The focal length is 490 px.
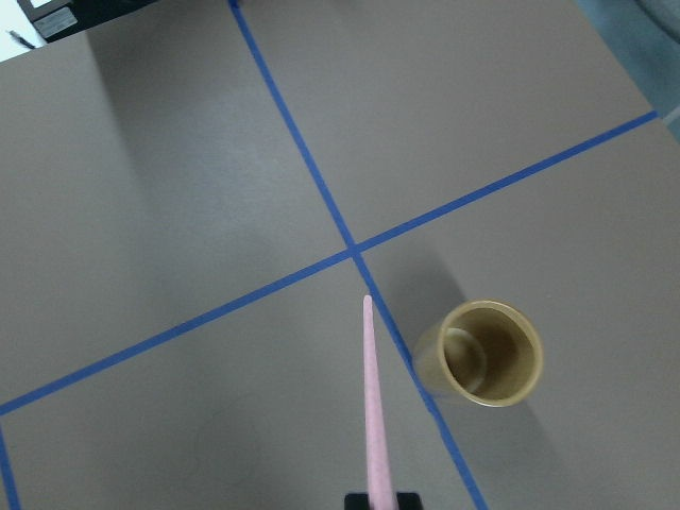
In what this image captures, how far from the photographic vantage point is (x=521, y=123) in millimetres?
567

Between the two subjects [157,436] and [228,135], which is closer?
[157,436]

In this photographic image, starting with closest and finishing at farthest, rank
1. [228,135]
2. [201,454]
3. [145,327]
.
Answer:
[201,454], [145,327], [228,135]

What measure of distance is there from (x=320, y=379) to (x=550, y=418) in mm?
229

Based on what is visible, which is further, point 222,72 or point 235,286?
point 222,72

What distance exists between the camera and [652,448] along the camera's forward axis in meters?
0.473

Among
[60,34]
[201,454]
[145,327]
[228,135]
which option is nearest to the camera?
[201,454]

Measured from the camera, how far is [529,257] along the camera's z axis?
0.524 metres

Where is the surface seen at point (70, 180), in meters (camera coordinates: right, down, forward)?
(-0.303, -0.082, 0.549)

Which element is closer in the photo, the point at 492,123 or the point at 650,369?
the point at 650,369

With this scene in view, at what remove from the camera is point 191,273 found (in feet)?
1.704

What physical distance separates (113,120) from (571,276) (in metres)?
0.539

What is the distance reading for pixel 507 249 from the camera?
526 mm

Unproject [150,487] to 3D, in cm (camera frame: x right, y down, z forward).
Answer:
(-18.0, 22.1, 46.3)

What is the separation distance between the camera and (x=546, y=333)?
19.78 inches

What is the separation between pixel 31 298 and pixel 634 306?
629 mm

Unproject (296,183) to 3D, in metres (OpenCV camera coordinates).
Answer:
(-0.049, -0.078, 0.547)

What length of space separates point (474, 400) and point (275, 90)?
40.7 cm

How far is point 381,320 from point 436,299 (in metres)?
0.061

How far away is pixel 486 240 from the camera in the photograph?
529 millimetres

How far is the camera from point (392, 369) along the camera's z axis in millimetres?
493

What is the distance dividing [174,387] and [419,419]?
0.798ft

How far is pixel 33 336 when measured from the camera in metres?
0.501
